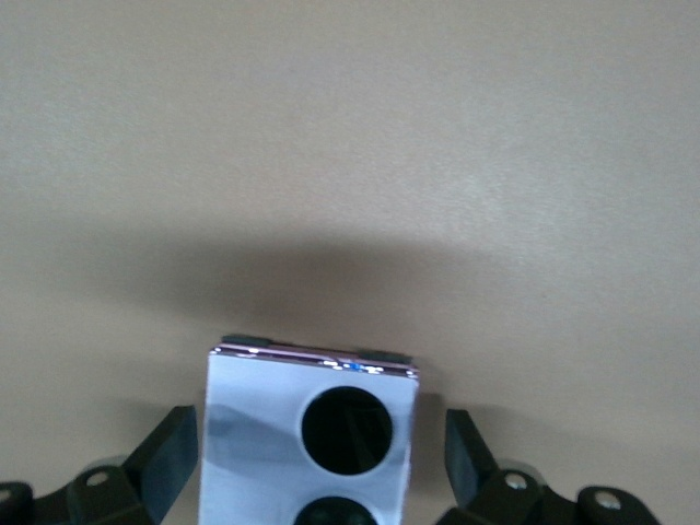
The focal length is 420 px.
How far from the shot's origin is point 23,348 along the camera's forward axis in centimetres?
17.0

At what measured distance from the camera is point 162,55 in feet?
0.519

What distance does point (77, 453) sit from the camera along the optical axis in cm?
17.2

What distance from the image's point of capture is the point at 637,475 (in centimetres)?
15.8

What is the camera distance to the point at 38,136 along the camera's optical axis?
16.3cm

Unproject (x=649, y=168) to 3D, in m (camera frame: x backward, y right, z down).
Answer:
(-0.150, 0.106, -0.034)

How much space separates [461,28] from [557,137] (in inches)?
2.05

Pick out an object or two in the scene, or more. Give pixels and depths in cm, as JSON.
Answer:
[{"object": "lavender phone", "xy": [310, 434], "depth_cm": 14.7}]

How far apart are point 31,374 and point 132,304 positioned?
0.175 ft

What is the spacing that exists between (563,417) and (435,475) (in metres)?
0.054

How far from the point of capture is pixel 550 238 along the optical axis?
0.505ft

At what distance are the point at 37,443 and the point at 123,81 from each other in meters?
0.150

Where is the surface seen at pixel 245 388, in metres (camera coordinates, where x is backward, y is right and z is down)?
(-0.148, -0.038, 0.044)

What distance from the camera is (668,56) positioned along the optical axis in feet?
0.482

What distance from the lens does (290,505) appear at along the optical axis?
0.150m
